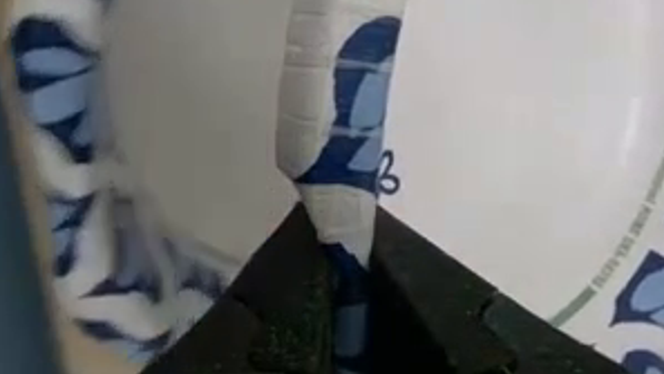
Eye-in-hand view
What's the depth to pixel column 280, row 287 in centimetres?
Approximately 7.7 cm

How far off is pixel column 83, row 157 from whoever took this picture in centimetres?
Approximately 13.0 cm

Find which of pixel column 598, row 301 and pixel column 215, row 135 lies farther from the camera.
Pixel column 598, row 301

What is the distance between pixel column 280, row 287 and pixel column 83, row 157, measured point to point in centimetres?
Approximately 6.8 cm

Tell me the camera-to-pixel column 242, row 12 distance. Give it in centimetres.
Approximately 14.5 cm

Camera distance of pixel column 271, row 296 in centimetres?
Approximately 7.5 cm

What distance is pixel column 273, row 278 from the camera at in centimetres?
Approximately 7.9 cm

